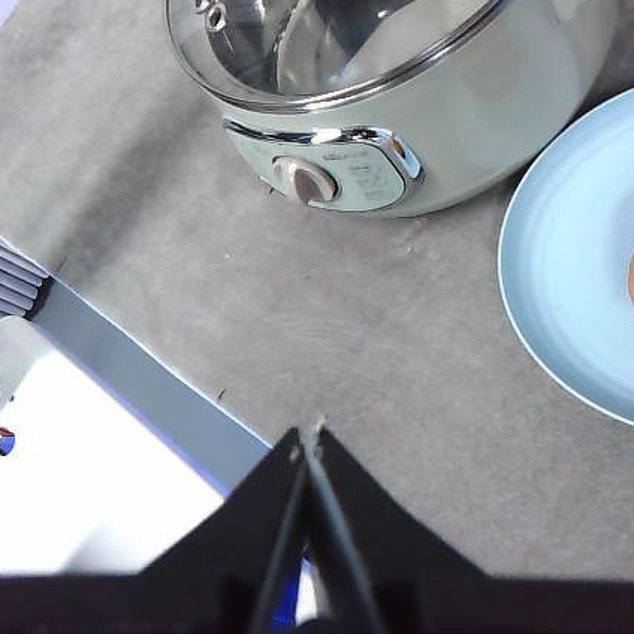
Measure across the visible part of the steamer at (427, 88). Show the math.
Physical size ≈ 22.0 cm
Edge pixels: (201, 88), (591, 88)
Size in the image = 591 − 201 = 390 px
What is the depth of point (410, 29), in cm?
48.1
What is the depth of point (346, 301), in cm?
44.5
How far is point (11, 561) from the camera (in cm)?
51.1
